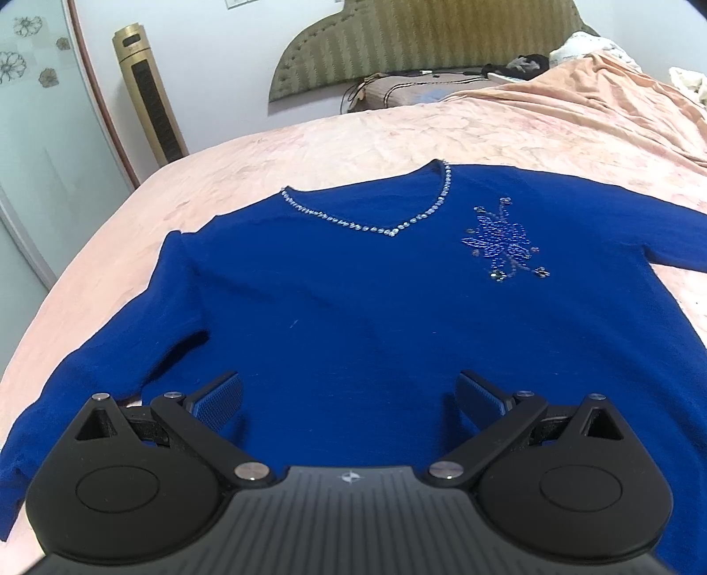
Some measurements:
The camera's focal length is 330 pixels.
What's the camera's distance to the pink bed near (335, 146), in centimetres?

45.4 centimetres

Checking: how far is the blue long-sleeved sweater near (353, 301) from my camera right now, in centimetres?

21.5 centimetres

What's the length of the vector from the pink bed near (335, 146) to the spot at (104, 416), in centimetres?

45.9 centimetres

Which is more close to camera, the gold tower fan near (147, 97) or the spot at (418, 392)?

the spot at (418, 392)

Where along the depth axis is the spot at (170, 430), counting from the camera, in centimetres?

7.3 centimetres

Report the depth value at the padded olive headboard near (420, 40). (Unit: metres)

1.122 metres

